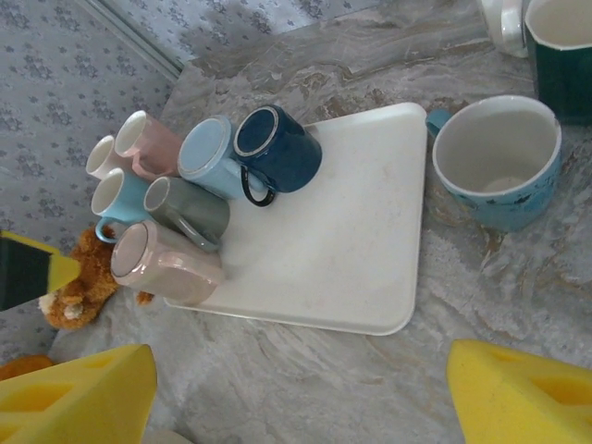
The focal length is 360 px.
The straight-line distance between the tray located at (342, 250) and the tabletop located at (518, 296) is 176 millimetres.
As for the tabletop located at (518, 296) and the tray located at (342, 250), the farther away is the tray.
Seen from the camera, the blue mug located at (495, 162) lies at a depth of 321 millimetres.
